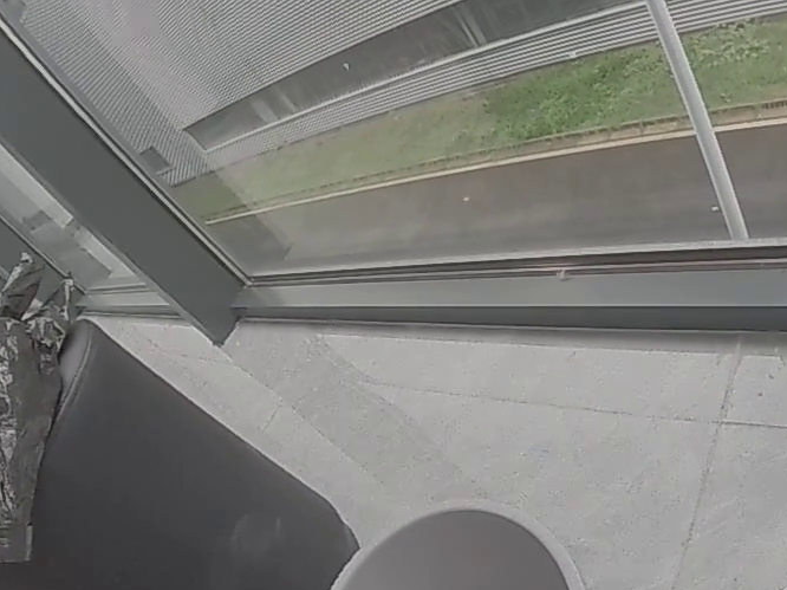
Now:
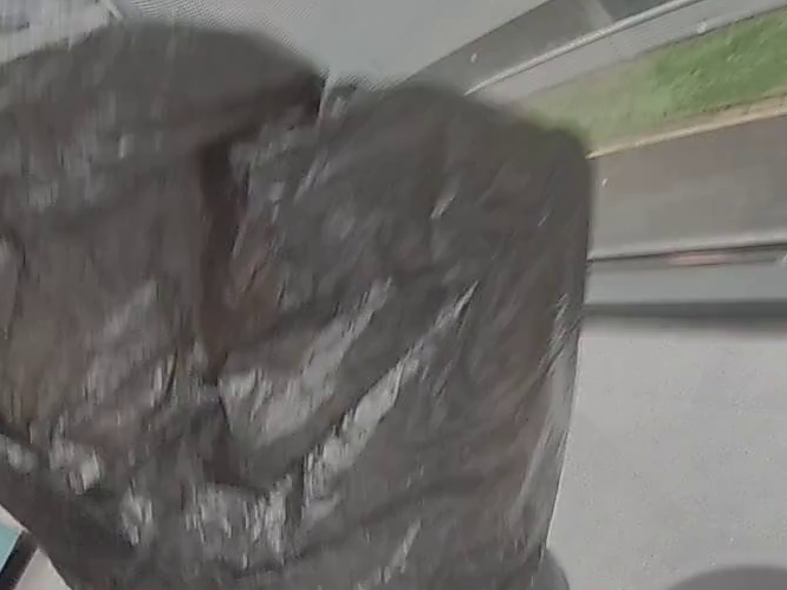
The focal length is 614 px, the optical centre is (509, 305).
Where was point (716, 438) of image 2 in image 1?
[493, 426]
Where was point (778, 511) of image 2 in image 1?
[538, 488]
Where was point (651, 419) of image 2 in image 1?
[441, 410]
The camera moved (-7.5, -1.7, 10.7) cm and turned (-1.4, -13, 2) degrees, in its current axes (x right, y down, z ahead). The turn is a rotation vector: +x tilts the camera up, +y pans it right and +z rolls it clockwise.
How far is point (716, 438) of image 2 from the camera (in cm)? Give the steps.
Match in image 1: (493, 426)
Lens distortion: too large to triangulate
Depth by eye: about 69.5 cm
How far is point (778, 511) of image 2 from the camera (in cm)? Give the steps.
Match in image 1: (538, 488)
Lens distortion: too large to triangulate
Depth by eye: about 58.8 cm
